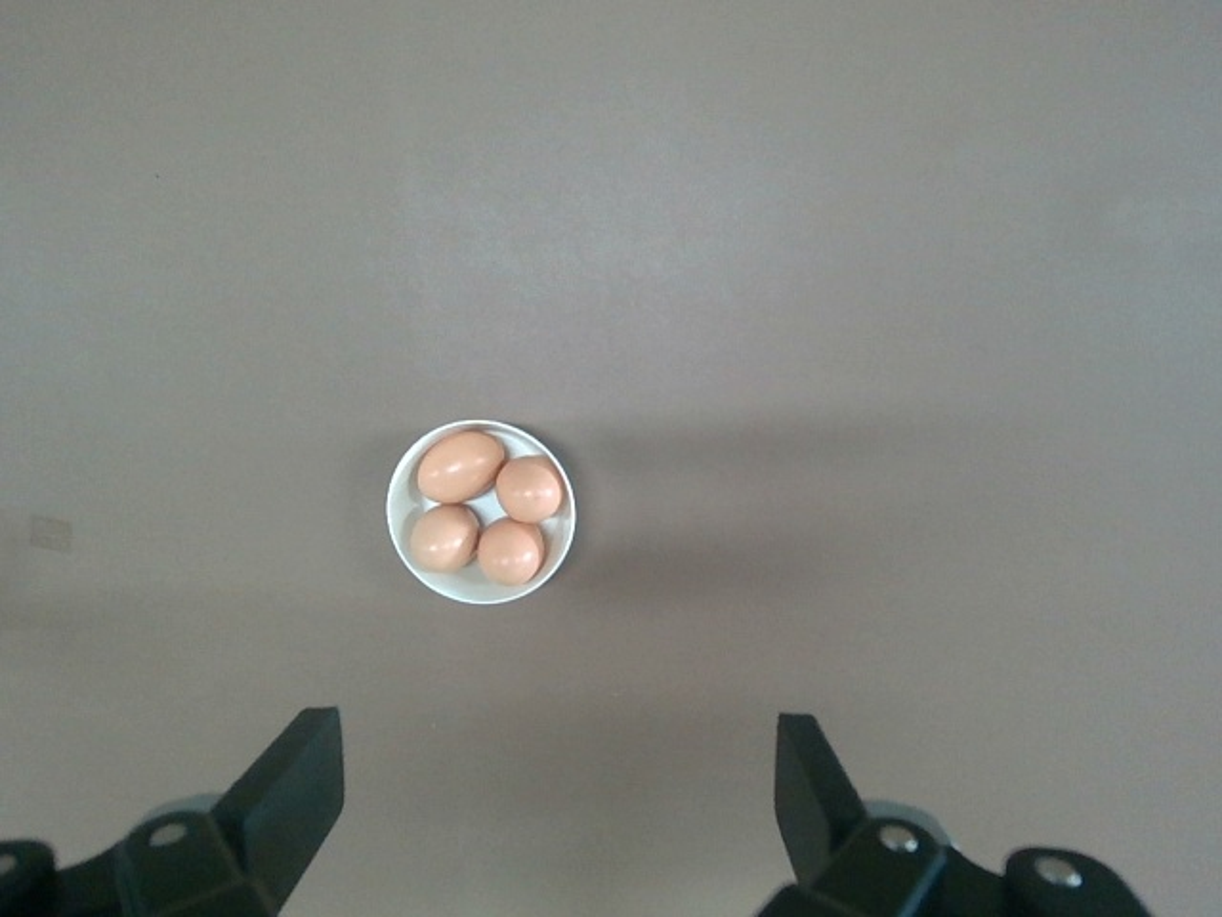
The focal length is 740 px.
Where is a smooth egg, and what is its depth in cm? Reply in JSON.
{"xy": [510, 545], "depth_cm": 46.6}
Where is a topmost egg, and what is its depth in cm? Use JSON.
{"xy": [461, 467], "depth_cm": 46.7}
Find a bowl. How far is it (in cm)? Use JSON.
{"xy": [468, 587], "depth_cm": 47.8}
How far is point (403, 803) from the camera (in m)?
0.551
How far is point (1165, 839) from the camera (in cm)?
54.4
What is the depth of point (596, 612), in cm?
52.2
